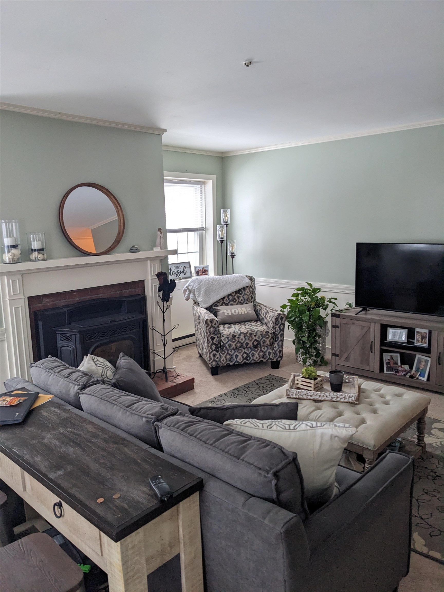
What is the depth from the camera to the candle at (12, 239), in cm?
338.5
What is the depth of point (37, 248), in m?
3.465
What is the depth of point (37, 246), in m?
3.465
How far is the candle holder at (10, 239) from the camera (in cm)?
338.5
